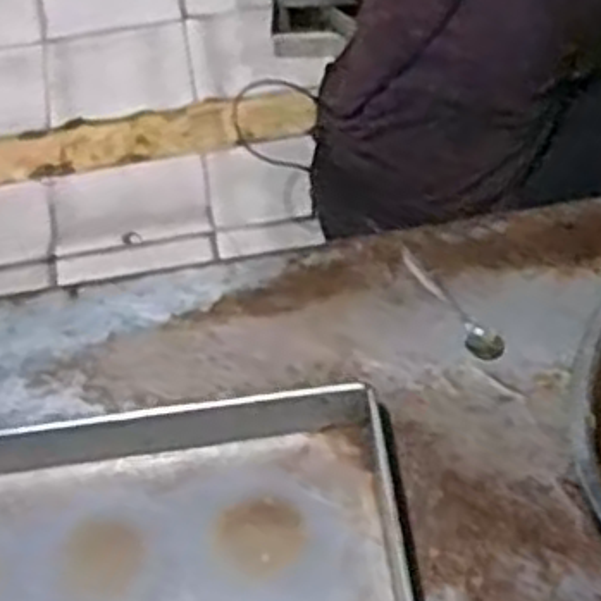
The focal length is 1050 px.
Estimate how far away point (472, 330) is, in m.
0.920
